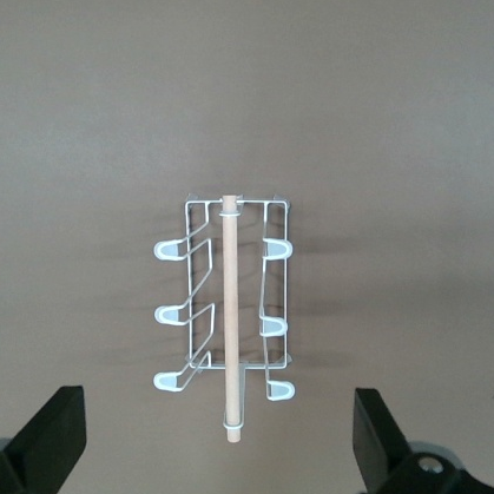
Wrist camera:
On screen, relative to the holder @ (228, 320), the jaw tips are lower.
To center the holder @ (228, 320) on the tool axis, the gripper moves 0.4 in left and 1.5 in down.
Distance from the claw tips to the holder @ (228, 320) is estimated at 11.0 in.
